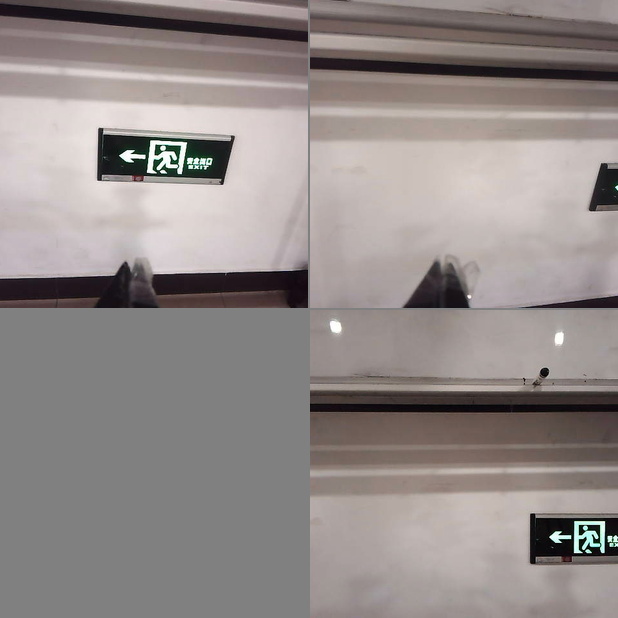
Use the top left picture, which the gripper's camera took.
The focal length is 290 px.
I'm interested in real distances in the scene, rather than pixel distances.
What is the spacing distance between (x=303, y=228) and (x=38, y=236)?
790 mm

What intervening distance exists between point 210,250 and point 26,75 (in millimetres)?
735

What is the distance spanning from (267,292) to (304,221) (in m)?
0.40

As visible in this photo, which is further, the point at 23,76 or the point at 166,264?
the point at 166,264

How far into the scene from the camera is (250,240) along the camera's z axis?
950 mm

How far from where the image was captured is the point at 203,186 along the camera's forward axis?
0.81 meters

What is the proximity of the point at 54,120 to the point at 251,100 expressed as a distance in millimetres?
445

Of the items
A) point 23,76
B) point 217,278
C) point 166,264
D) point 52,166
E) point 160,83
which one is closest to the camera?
point 23,76

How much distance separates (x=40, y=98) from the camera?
2.000 feet

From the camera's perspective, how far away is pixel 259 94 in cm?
67.3

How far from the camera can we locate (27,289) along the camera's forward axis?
0.91m

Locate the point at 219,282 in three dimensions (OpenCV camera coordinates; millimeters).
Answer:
(236, 464, 1072)

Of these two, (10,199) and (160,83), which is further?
(10,199)

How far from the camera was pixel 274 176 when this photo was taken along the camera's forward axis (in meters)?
0.81

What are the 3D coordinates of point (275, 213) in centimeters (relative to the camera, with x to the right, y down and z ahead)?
(36.7, 17.9, 89.0)

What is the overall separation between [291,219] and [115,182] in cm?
55.5

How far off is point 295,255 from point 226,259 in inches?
9.33

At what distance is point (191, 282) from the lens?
1.05 meters

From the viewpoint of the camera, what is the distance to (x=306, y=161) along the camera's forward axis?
0.79 m

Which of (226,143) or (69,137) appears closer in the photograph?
(69,137)

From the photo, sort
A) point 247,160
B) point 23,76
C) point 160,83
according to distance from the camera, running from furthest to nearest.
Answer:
point 247,160 > point 160,83 > point 23,76

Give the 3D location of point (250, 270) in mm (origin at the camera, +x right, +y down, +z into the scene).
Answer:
(341, 407, 1040)

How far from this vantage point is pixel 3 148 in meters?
0.64
